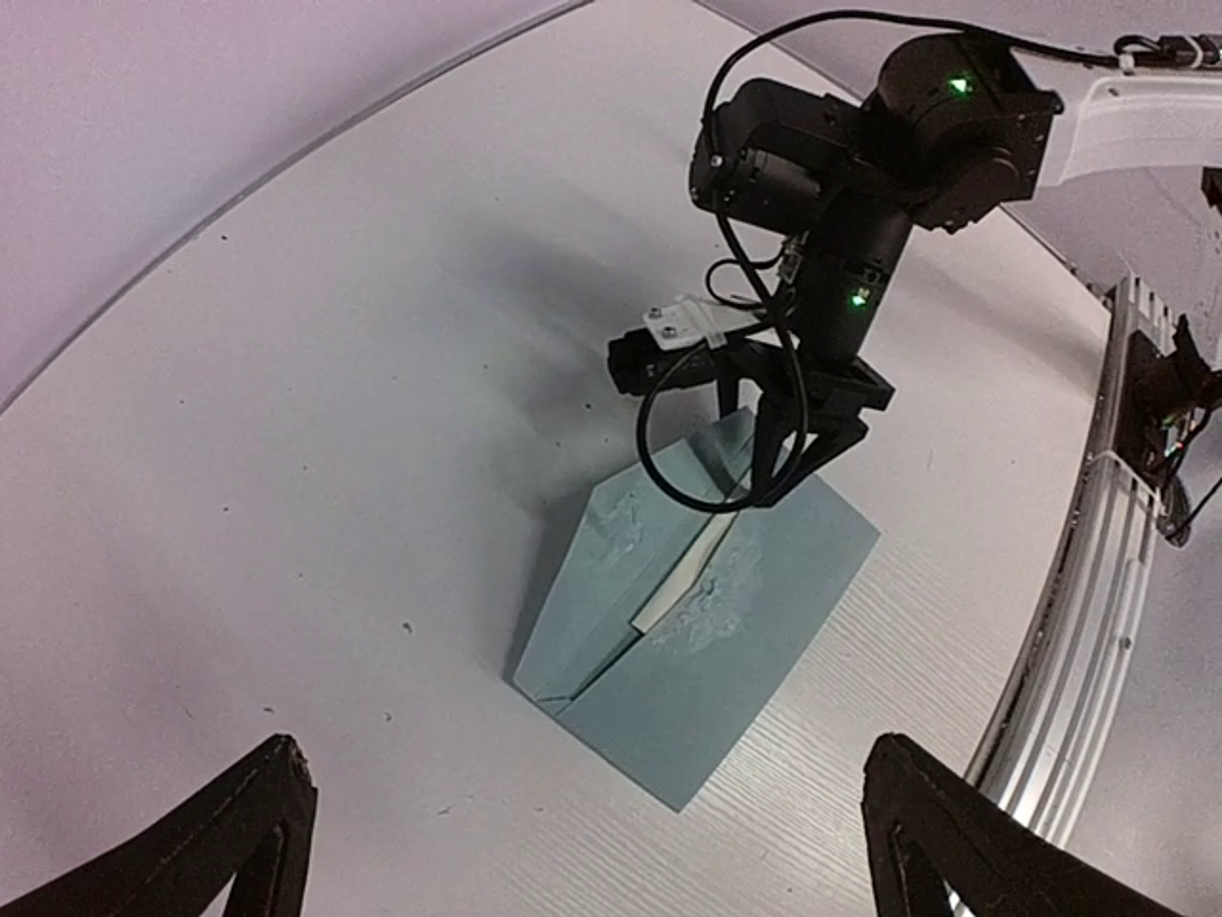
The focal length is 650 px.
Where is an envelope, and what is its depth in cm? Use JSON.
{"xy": [663, 698], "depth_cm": 36.1}
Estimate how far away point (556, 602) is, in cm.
37.5
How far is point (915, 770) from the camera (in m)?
0.077
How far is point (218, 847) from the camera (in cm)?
6.3
